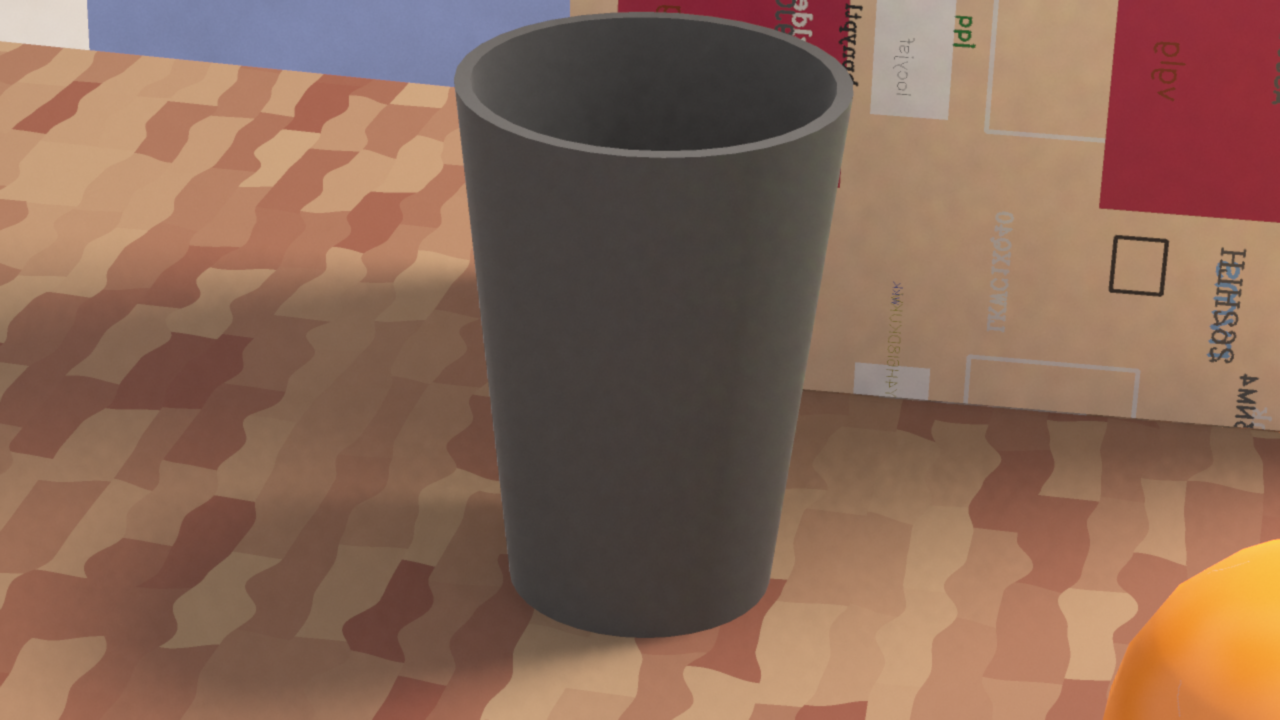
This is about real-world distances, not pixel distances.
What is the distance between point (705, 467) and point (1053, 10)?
135 mm

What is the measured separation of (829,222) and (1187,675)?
13.3 cm

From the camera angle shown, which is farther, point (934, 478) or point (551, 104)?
point (934, 478)

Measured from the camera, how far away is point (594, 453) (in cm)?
60.5

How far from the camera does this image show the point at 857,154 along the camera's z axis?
27.37 inches

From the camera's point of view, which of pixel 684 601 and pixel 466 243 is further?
pixel 466 243

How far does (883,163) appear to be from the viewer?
0.69 metres

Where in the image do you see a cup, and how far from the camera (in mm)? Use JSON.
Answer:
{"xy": [647, 301], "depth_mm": 586}

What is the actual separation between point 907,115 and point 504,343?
12.5cm

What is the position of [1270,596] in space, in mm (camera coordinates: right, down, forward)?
(98, 37, 510)

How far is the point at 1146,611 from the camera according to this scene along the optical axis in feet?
2.10

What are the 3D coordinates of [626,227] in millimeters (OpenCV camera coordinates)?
(-2, -23, 578)

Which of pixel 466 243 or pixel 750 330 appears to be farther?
pixel 466 243

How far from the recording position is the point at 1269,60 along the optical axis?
2.208 ft

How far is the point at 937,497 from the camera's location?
67.9cm

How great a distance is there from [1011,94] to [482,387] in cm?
13.2

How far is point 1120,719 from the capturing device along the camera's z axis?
1.706 ft

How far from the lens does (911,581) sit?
648 mm
